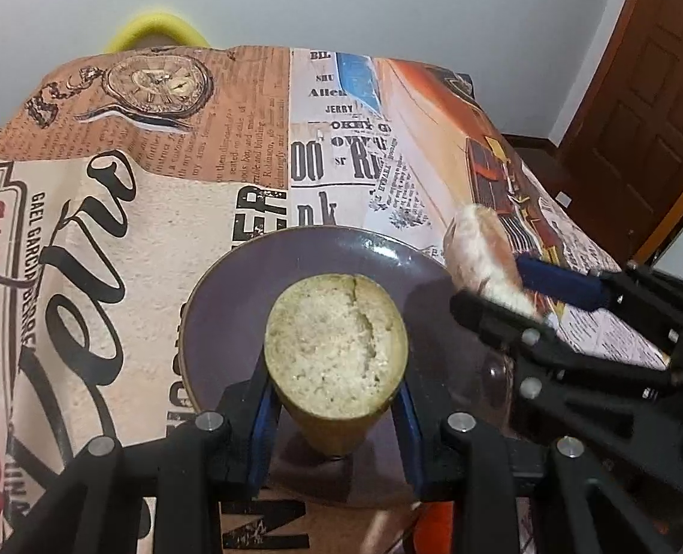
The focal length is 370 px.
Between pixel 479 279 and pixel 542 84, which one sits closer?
pixel 479 279

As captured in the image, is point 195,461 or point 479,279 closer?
point 195,461

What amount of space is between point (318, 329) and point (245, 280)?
139 millimetres

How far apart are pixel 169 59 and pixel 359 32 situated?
96.5 centimetres

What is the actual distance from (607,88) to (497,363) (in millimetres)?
2081

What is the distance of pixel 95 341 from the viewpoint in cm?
18.0

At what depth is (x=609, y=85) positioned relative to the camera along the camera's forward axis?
1.383m

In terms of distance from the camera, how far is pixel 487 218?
17.5cm

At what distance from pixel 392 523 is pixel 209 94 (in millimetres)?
410

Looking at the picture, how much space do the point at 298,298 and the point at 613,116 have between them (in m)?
2.160

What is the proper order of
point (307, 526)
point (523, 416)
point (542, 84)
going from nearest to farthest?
point (523, 416), point (307, 526), point (542, 84)

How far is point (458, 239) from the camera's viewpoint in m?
0.169

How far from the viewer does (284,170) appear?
321mm

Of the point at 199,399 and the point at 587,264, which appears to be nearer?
the point at 199,399

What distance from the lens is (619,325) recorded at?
27.6 cm

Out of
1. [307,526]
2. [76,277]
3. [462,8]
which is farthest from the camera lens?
[462,8]

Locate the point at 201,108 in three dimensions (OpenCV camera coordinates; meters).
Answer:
(-0.144, -0.172, 0.331)

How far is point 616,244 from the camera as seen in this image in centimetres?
151.4

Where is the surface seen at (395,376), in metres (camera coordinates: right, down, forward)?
(0.013, 0.025, 0.090)

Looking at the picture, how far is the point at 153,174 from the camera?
0.271m

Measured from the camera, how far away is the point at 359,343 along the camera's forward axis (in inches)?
3.71

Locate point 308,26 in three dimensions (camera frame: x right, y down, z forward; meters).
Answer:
(-0.108, -0.818, 1.002)

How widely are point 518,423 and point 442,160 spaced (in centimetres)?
30.4
